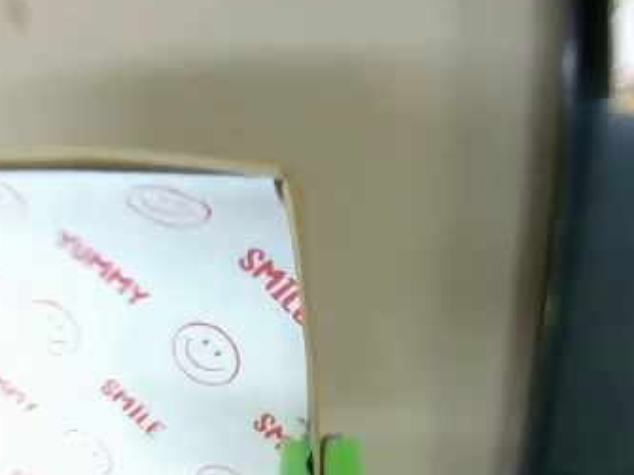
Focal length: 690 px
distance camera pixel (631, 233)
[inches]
~10.3 inches.

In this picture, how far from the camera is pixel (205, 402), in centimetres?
~14.7 centimetres.

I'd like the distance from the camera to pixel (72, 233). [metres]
~0.132 metres.

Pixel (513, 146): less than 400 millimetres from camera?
Yes.

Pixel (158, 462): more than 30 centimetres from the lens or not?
No.

